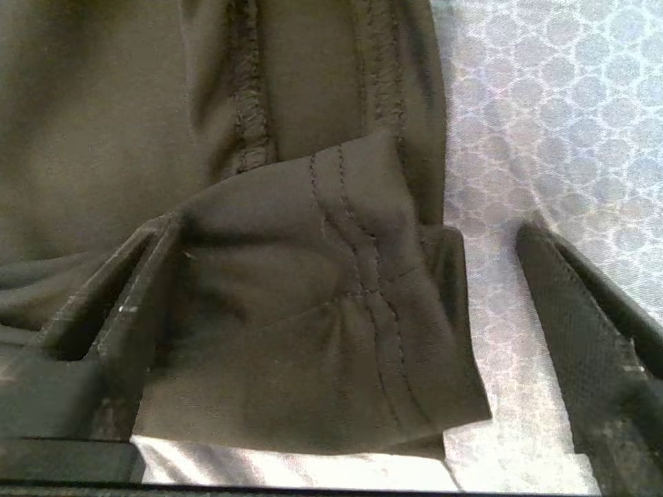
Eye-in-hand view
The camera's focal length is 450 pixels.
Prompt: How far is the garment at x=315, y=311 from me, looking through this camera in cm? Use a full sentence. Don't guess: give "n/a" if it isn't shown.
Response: In camera coordinates, the garment at x=315, y=311 has a depth of 11.1 centimeters.

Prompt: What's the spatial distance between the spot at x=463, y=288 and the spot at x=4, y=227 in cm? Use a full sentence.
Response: The actual distance between the spot at x=463, y=288 and the spot at x=4, y=227 is close to 12.4 centimeters.

